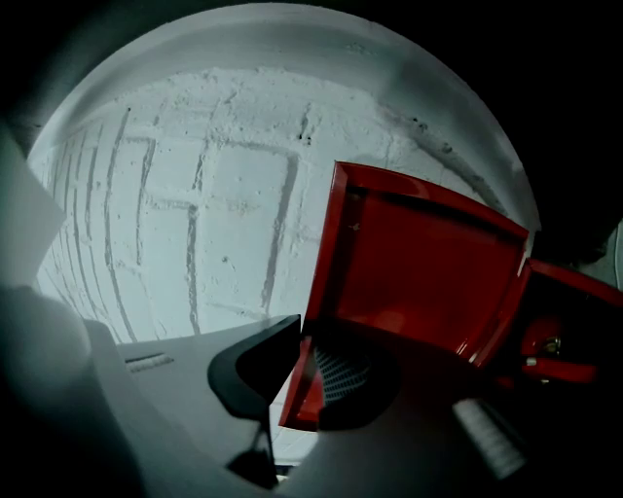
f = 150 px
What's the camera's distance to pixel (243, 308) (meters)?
0.101 m
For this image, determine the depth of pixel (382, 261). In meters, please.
0.098 m
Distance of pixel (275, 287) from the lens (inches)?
3.8 in
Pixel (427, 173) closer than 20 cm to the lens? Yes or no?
yes
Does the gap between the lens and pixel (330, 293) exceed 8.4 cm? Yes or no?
yes
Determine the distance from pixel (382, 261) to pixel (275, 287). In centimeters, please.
7.6 cm
